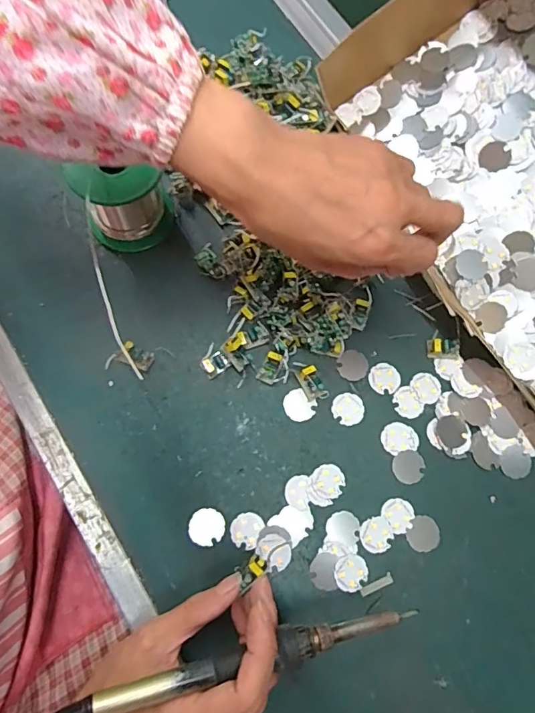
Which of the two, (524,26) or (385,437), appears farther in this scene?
(524,26)

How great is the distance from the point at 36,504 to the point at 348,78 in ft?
1.516

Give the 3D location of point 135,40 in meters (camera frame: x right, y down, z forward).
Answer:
(-0.057, -0.137, 0.212)

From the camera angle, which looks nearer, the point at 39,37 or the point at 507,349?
the point at 39,37

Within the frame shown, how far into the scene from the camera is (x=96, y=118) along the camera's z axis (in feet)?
0.696

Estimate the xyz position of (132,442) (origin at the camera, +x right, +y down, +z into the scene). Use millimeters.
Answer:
(-100, 64, 363)

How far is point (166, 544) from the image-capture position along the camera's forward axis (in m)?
0.344

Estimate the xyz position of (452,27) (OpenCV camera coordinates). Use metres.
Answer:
(0.162, -0.287, 0.427)

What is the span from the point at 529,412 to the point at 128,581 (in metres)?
0.322

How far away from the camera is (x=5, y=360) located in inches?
14.75

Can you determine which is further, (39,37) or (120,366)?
(120,366)

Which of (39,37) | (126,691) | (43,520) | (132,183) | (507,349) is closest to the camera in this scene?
(39,37)

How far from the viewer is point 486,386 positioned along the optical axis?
15.05 inches

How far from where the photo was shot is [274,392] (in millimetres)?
378

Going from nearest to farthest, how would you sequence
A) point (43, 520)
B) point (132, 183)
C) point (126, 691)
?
point (126, 691), point (132, 183), point (43, 520)

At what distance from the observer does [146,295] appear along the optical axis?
1.302 feet

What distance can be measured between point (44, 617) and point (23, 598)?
0.092 feet

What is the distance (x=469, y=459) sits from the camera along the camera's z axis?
1.210 feet

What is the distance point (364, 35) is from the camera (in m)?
0.392

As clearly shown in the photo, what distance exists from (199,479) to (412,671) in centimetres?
19.4

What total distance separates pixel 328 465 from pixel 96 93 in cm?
27.5

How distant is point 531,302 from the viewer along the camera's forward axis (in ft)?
1.250

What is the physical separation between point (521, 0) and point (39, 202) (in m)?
0.440
